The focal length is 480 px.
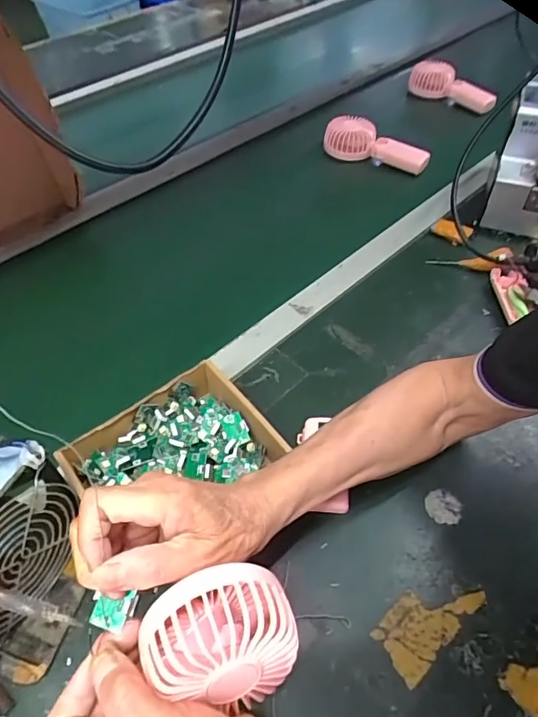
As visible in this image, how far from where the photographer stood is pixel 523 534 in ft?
1.376

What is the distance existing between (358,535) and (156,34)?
123.2 cm

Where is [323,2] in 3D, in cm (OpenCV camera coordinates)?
(14.1, -91.7, 123.2)

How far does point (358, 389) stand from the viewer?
521 mm

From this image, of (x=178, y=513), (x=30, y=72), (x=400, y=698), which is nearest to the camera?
(x=178, y=513)

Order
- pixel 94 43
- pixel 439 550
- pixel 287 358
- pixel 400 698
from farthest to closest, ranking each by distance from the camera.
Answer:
pixel 94 43 > pixel 287 358 > pixel 439 550 > pixel 400 698

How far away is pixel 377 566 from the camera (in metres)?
0.403

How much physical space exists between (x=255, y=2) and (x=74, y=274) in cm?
97.3

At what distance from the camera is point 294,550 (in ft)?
1.344

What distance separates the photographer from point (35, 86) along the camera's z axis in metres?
0.625

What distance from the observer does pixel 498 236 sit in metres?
0.664

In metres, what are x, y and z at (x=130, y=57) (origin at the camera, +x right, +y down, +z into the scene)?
(-0.320, -0.694, 1.104)

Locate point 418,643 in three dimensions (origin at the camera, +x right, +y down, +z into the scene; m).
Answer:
(0.114, 0.218, 0.367)

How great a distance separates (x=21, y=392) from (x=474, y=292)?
59.6 cm

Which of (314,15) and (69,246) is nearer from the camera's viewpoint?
(69,246)

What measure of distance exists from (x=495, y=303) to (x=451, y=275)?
65 mm

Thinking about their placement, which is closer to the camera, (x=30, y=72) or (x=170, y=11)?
(x=30, y=72)

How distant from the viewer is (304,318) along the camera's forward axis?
0.582 meters

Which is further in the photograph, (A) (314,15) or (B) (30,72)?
(A) (314,15)

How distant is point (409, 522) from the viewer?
0.426m

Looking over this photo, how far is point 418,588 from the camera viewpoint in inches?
15.43

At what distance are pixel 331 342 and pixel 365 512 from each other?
0.663ft

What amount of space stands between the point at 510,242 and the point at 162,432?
1.760 ft
